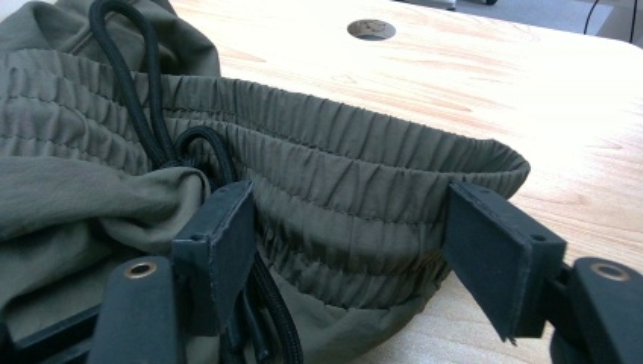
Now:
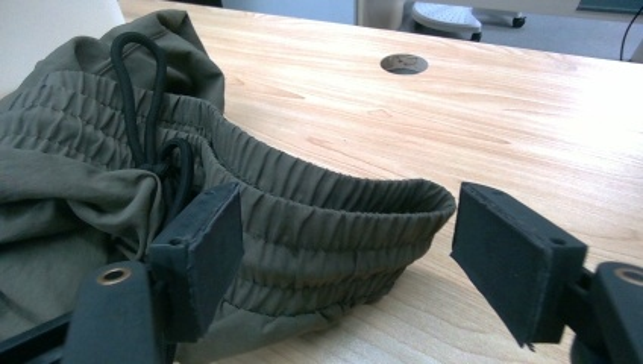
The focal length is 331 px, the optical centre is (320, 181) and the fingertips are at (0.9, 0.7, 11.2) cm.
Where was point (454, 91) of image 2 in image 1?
[420, 58]
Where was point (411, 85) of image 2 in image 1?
[378, 52]
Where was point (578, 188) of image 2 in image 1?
[532, 155]
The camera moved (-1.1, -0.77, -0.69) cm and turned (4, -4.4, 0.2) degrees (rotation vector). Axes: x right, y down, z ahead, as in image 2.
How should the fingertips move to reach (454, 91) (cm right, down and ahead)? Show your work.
Match in image 1: (420, 58)
Lens distortion: small
Corrected for the turn = (420, 58) rotated by (-4, 4.4, -0.2) degrees = (445, 80)
Shift in y = 80 - 91 = -11 px
Pixels from centre = 80 - 181 = -101 px
Depth = (focal length × move down - pixels from centre × move ahead) / shift = (331 × (-0.77) - (-101) × (-0.69)) / (-11) = (-254.87 - 69.69) / (-11) = -324.56 / (-11) = 29.5 cm
Right of the camera = (x - centre x) × depth / focal length = (454 - 320) × 29.5 / 331 = 11.9 cm
Down from the camera = (y - centre y) × depth / focal length = (91 - 181) × 29.5 / 331 = -8.0 cm
Offset = (right, down, depth) - fingertips = (11.9, -8.0, 29.5) - (0.9, 0.7, 11.2) = (11.0, -8.7, 18.3) cm
If I closed now, would that point be between the fingertips? no
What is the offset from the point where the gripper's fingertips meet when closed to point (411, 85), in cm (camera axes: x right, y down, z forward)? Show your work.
Match in image 1: (378, 52)
Lens distortion: small
Corrected for the turn = (378, 52) rotated by (-4, 4.4, -0.2) degrees = (402, 76)
Shift in x = 402 - 411 = -9 px, too small to triangulate
Estimated depth ≈ 31.7 cm
Right of the camera = (x - centre x) × depth / focal length = (411 - 320) × 31.7 / 331 = 8.7 cm
Down from the camera = (y - centre y) × depth / focal length = (85 - 181) × 31.7 / 331 = -9.2 cm
Offset = (right, down, depth) - fingertips = (8.7, -9.2, 31.7) - (0.9, 0.7, 11.2) = (7.8, -9.9, 20.5) cm
If I closed now, would that point be between the fingertips? no
